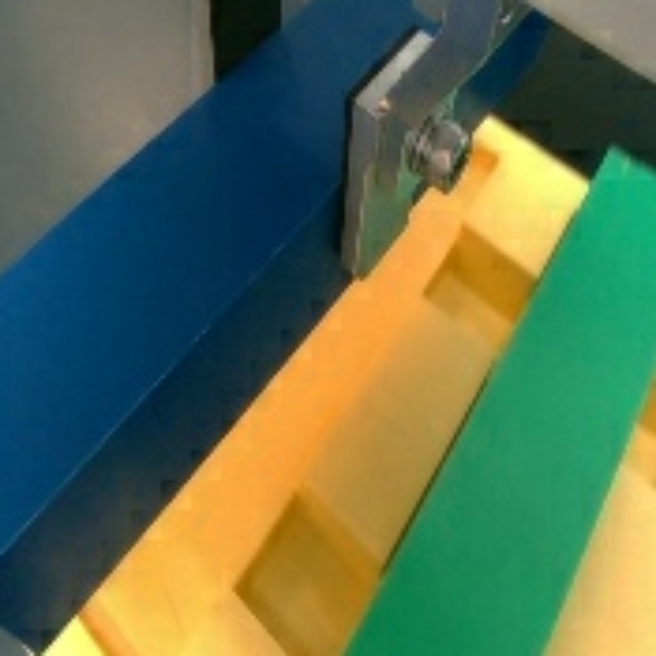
<question>What's the as-the-crow-flies distance from the surface at (564, 298) to the surface at (474, 361)?
A: 1.9 cm
B: 1.1 cm
C: 3.4 cm</question>
<answer>C: 3.4 cm</answer>
<question>In this picture, how far from the camera is the surface at (474, 361)?
A: 20.8 cm
B: 77.4 cm
C: 149.2 cm
D: 40.1 cm</question>
<answer>A: 20.8 cm</answer>
<question>Do you think the surface at (534, 564) or the surface at (564, 298) is closer to the camera?
A: the surface at (534, 564)
B: the surface at (564, 298)</question>
<answer>A: the surface at (534, 564)</answer>
<question>Are the camera and the surface at (590, 616) separated by more than 10 cm?
A: No
B: Yes</question>
<answer>B: Yes</answer>
<question>Taking 9 cm as the threshold, is the surface at (346, 65) beyond it from the camera?
A: Yes
B: No</question>
<answer>A: Yes</answer>
<question>What is the distance between the camera and the surface at (226, 496)?
A: 38.9 cm
B: 18.9 cm</question>
<answer>B: 18.9 cm</answer>
